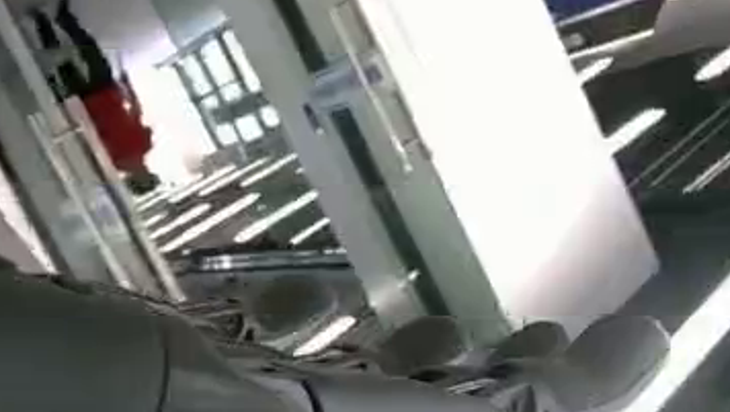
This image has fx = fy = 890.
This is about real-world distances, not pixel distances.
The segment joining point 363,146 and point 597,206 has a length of 1.0 m.
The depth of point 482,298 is 3.5 m.
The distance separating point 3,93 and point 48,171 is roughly 0.3 m.
